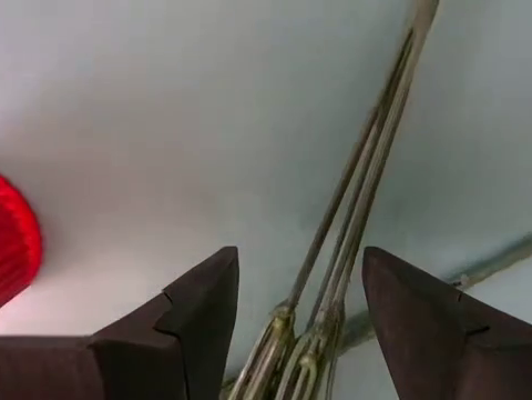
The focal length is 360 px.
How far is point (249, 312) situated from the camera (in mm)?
145

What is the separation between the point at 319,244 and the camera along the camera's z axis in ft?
0.433

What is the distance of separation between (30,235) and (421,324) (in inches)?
5.32

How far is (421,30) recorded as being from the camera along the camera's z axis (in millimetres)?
106

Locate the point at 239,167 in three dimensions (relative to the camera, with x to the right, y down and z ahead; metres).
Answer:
(-0.009, -0.011, 0.125)

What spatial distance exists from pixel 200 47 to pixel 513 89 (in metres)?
0.099

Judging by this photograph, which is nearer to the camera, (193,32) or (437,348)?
(437,348)

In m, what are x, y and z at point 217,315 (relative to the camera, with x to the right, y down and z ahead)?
(-0.010, 0.025, 0.077)

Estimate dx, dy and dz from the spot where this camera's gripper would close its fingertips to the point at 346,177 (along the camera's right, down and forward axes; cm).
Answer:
(1.6, -2.8, 1.4)

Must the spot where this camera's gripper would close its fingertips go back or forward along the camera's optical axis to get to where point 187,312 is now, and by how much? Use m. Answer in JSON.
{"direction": "back", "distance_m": 0.044}

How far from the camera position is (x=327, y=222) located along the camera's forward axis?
12.9cm

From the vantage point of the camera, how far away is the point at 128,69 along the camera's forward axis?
11.7 cm

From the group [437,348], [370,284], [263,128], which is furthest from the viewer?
[263,128]

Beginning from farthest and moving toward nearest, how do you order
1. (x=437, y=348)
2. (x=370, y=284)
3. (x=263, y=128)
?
(x=263, y=128) → (x=370, y=284) → (x=437, y=348)

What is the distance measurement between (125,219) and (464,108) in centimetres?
12.4

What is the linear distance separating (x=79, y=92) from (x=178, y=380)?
0.104m

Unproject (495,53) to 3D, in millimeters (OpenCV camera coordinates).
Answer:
(70, -44, 107)

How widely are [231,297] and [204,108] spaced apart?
0.207ft

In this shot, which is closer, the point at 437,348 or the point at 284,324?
the point at 437,348

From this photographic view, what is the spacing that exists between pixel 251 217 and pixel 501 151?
87 mm

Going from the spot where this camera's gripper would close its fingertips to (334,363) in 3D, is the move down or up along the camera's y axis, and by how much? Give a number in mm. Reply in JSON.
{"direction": "down", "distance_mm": 46}

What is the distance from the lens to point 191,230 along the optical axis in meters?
0.135

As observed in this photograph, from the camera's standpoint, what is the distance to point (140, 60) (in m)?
0.116

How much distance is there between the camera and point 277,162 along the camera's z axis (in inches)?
4.87

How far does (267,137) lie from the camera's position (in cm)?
12.1

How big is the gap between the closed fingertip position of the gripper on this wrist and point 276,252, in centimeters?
2.7

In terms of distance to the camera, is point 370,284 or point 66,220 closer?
point 370,284
